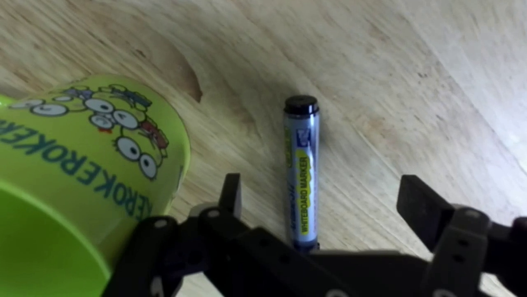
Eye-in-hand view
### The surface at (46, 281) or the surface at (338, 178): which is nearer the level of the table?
It's the surface at (338, 178).

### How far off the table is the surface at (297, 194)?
Its height is 18 mm.

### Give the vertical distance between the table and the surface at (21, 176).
It's 91 mm up.

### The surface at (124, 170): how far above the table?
It's 66 mm up.

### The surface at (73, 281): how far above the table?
It's 69 mm up.

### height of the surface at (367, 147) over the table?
Its height is 0 mm.

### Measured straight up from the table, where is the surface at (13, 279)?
Its height is 73 mm.

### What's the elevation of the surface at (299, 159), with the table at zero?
It's 18 mm up.

